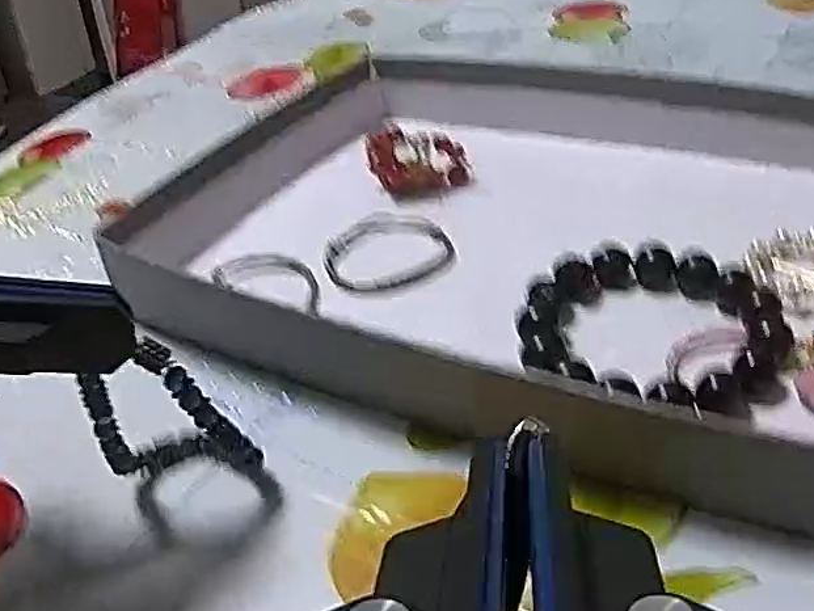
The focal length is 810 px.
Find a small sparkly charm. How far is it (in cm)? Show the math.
Location: (412, 168)
Edge pixels: (370, 168), (461, 149)
Size in the image = √((461 - 370)² + (168 - 149)²) = 93 px
Physical size ≈ 4.1 cm
Depth = focal length × physical size / size in the image = 810 × 4.1 / 93 = 35.7 cm
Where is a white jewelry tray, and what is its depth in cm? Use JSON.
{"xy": [580, 161], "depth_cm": 36.4}
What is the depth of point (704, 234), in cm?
30.6
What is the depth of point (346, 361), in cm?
23.4
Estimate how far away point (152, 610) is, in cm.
18.6
